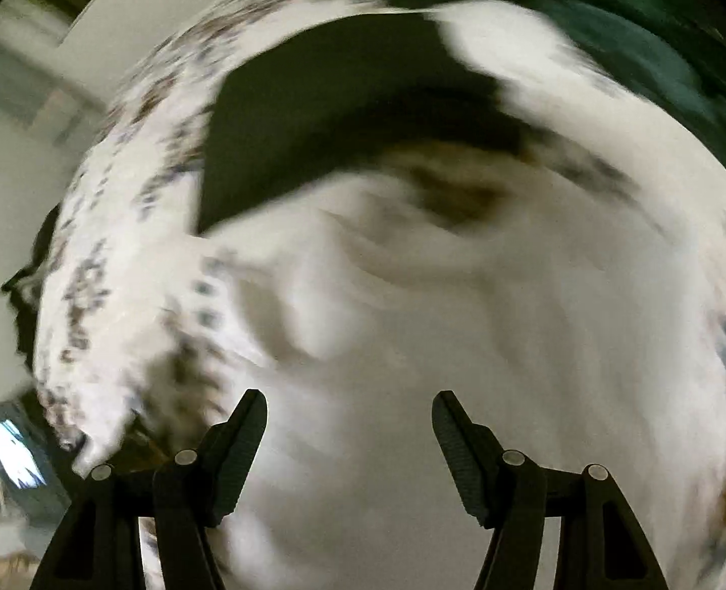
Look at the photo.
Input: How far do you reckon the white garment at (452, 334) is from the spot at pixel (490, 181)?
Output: The real-world distance between the white garment at (452, 334) and the spot at pixel (490, 181) is approximately 8.4 cm.
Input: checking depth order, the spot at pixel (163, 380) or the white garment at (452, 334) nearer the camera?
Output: In this photo, of the spot at pixel (163, 380) and the white garment at (452, 334), the one closer to the camera is the white garment at (452, 334).
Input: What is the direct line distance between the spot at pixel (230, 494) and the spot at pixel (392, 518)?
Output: The direct distance between the spot at pixel (230, 494) and the spot at pixel (392, 518) works out to 9.2 cm.
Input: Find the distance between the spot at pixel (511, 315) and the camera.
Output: In camera coordinates, the spot at pixel (511, 315) has a depth of 13.1 cm.
